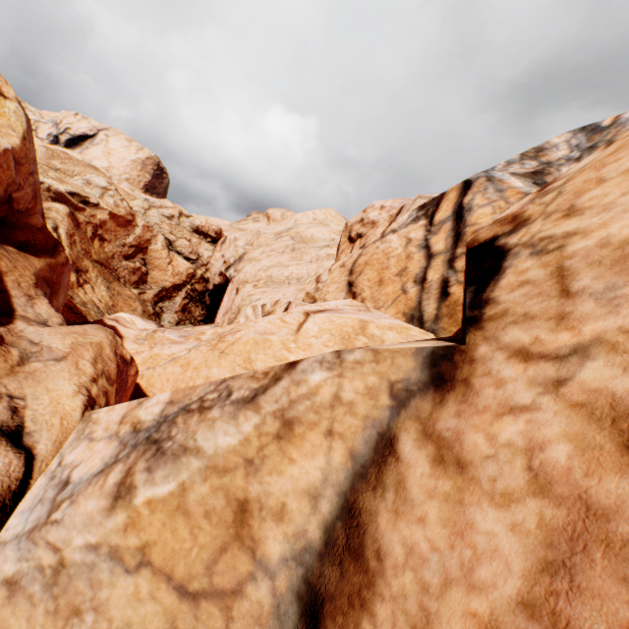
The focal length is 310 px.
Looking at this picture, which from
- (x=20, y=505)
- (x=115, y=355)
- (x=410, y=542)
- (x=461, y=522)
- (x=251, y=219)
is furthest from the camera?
(x=251, y=219)

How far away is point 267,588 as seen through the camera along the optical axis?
3.32m

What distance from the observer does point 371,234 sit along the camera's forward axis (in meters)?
17.9

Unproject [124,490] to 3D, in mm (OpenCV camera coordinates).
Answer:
(-2415, 2240, 3994)

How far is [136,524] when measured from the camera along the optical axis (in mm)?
3812

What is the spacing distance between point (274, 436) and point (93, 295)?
20.6 meters

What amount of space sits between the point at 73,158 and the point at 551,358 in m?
42.4

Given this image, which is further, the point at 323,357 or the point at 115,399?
the point at 115,399

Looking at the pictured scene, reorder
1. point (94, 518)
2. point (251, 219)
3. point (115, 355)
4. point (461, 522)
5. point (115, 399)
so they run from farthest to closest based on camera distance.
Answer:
point (251, 219)
point (115, 355)
point (115, 399)
point (94, 518)
point (461, 522)

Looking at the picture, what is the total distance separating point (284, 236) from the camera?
24.8m

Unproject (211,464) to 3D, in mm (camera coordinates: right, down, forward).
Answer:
(-1292, 1886, 3957)

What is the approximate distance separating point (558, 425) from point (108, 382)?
829cm

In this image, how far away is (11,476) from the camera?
4605 millimetres

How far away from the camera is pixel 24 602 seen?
370cm

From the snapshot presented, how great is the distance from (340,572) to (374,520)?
0.62 meters

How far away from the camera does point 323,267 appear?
68.4 feet

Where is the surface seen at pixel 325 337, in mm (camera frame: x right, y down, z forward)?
(378, 773, 10531)

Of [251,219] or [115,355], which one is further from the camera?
[251,219]

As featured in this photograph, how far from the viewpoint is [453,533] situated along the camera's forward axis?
2.34 m

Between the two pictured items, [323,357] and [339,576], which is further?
[323,357]

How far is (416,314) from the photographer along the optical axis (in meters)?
10.7

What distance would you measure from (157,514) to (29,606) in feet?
5.71

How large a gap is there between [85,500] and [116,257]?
2265 cm
